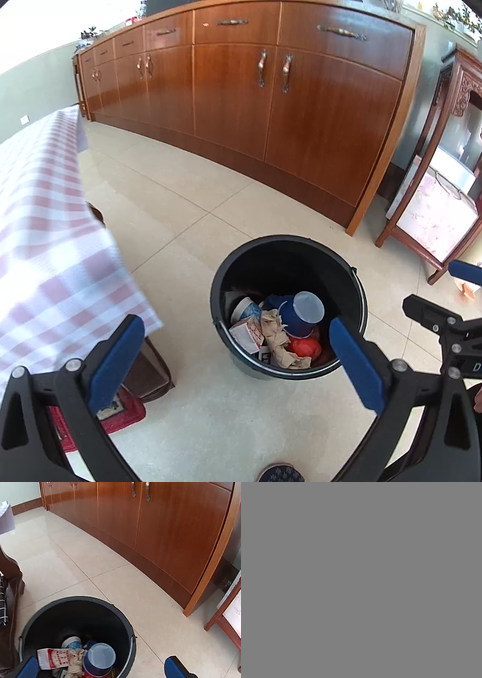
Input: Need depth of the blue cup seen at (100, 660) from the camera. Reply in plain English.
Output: Seen from the camera, the blue cup seen at (100, 660) lies at a depth of 31.9 cm.
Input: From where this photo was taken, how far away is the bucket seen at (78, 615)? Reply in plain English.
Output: Looking through the camera, the bucket seen at (78, 615) is about 38.6 cm away.
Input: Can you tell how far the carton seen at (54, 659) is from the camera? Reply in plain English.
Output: The distance from the camera to the carton seen at (54, 659) is 30.4 cm.
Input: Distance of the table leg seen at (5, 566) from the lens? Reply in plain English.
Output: The photo places the table leg seen at (5, 566) at a depth of 55.3 cm.
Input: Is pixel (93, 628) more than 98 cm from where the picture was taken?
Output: no
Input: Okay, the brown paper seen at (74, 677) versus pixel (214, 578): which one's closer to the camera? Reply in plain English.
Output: Between the brown paper seen at (74, 677) and pixel (214, 578), the one more in the foreground is the brown paper seen at (74, 677).
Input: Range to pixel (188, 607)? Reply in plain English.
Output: Along the camera's viewing axis, pixel (188, 607) is 62.7 cm out.
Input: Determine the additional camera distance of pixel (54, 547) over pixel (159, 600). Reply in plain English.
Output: Compared with pixel (159, 600), pixel (54, 547) is farther from the lens by 32.5 cm.
